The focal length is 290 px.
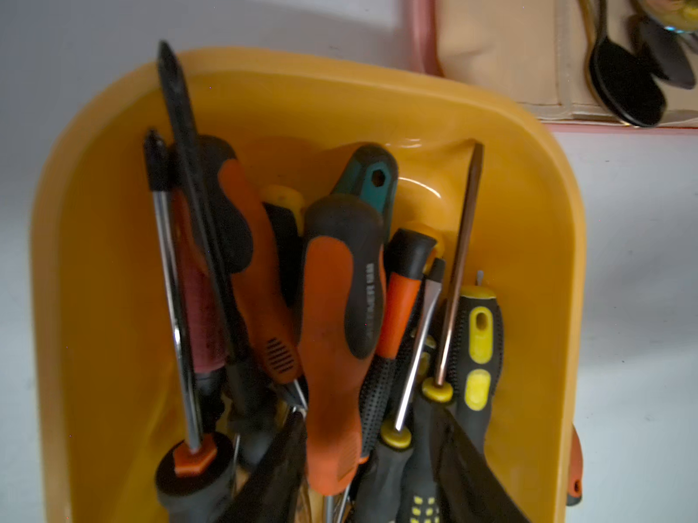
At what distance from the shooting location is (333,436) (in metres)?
0.10

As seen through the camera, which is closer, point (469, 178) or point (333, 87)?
point (333, 87)

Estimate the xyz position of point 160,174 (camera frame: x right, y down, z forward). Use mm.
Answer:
(-51, -22, 83)

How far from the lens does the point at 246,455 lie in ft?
0.36

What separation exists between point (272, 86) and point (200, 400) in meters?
0.10

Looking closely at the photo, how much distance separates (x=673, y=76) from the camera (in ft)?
0.52

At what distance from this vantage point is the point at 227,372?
0.331 ft

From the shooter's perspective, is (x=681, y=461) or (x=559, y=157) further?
(x=681, y=461)

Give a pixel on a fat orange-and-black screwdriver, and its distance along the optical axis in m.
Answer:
(340, 317), 0.090 m

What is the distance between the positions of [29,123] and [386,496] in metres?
0.20

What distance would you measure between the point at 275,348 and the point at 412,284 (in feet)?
0.18

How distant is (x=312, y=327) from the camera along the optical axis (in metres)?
0.09

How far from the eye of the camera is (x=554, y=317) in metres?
0.11

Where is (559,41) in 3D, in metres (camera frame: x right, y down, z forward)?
(0.118, -0.116, 0.154)

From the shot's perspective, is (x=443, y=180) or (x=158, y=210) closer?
(x=158, y=210)

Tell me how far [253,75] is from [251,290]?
5.7cm

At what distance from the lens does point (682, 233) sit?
19.8 centimetres

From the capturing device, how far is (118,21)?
123 mm
